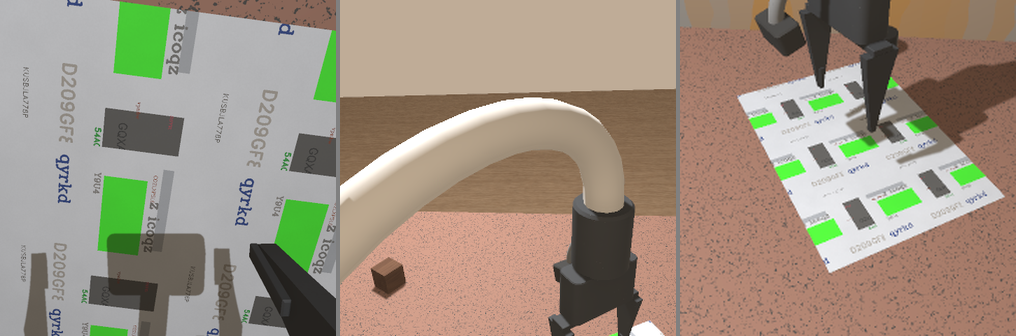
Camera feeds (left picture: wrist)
(1) Distance from the jaw tips to the sheet of paper along the approach axis? Use millimetres. Digits only.
Solution: 64
(2) to point at the sheet of paper how must the gripper move in left right and up down
Use millimetres. Digits only. Use signs: + is right and up.
Solution: (6, 11)
